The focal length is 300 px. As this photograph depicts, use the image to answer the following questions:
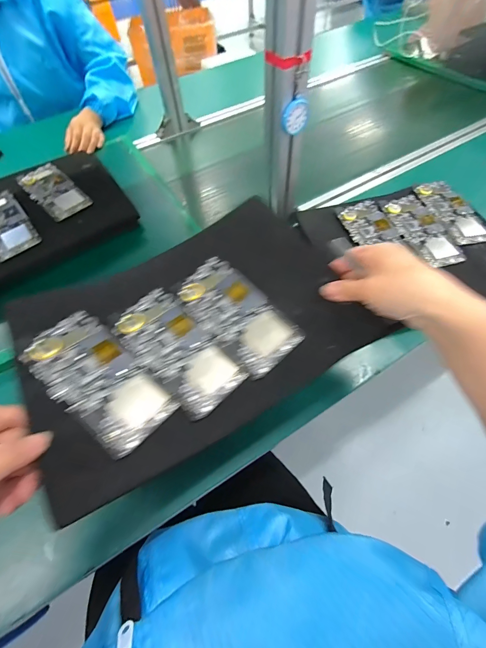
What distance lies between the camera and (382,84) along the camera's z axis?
84.6 centimetres

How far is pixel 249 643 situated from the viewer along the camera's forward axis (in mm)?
194

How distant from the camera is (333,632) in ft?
0.597

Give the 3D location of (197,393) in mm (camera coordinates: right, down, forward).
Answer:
(-46, 70, 300)

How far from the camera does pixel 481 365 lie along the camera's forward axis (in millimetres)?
253

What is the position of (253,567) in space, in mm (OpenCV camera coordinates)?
(8, 193, 240)

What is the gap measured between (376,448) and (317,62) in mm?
1604

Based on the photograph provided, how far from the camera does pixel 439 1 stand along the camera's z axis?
2.415ft

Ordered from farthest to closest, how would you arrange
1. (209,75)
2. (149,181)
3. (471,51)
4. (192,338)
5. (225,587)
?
(209,75), (471,51), (149,181), (192,338), (225,587)

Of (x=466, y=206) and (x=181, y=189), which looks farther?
(x=181, y=189)

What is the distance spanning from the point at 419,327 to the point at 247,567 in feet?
0.836

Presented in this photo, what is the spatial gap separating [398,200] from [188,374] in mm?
470

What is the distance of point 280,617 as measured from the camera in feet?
0.652

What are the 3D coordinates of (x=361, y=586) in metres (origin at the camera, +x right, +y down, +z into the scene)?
(0.076, 0.167, 0.194)

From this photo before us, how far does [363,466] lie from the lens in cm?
104.4

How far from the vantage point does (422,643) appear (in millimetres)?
158

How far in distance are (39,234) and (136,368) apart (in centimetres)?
35.6

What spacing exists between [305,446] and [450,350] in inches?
38.95

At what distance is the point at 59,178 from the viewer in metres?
0.542

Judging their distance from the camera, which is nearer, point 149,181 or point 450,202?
point 450,202

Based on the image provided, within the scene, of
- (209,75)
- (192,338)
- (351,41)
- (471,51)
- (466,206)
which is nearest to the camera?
(192,338)

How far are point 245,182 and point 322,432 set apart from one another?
93.2 centimetres

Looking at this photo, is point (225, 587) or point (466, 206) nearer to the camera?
point (225, 587)
